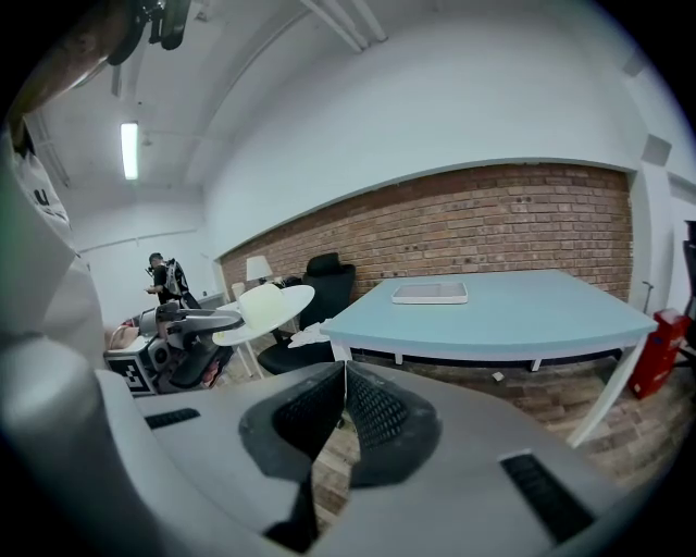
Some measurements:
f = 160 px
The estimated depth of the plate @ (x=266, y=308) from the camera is 190 millimeters.
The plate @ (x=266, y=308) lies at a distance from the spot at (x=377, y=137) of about 1253 millimeters.
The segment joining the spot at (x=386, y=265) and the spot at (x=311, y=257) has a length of 765 millimeters.
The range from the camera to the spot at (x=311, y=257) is 1613 millimeters.
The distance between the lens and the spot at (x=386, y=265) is 1238 millimeters.
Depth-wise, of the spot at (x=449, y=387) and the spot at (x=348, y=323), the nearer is the spot at (x=449, y=387).
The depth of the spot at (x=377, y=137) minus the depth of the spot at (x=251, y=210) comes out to -871 millimeters.
